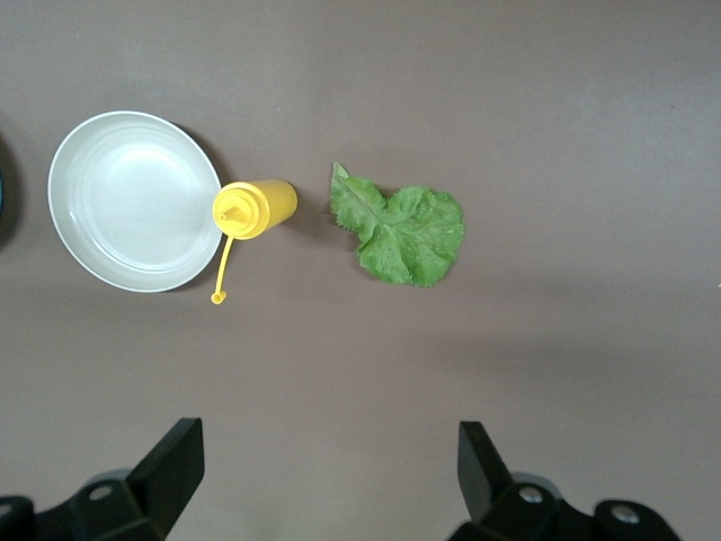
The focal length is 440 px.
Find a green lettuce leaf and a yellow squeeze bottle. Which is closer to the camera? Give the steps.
Green lettuce leaf: pixel (411, 231), depth ≈ 48.4 cm
Yellow squeeze bottle: pixel (246, 207), depth ≈ 34.5 cm
Comparison: 34.5 < 48.4
Answer: yellow squeeze bottle
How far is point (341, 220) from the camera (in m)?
0.484
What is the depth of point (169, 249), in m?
0.505
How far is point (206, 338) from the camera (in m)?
0.537
